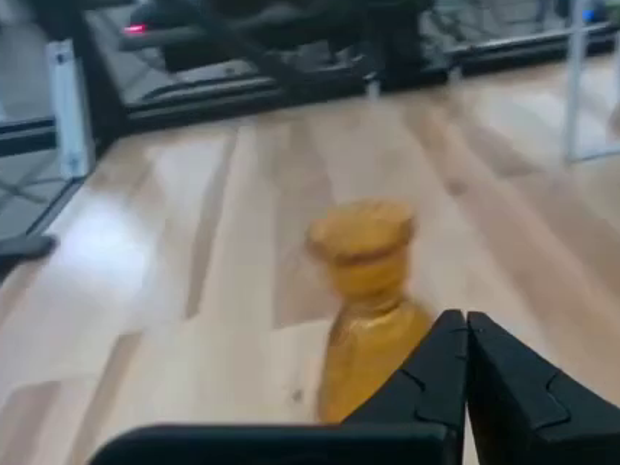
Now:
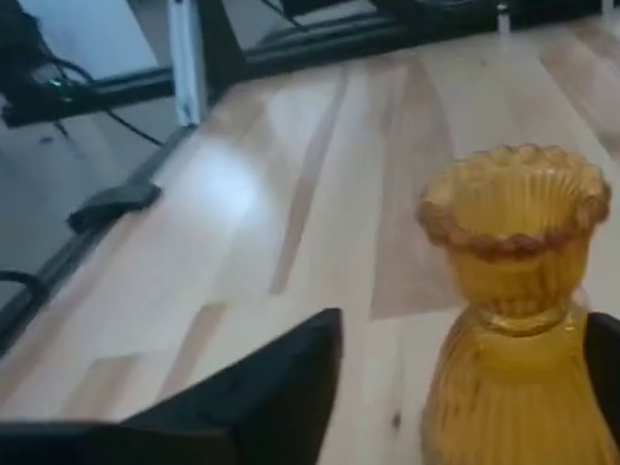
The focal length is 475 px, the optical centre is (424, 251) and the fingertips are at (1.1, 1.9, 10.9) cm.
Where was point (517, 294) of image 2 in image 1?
[373, 288]
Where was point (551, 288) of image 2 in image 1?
[391, 283]
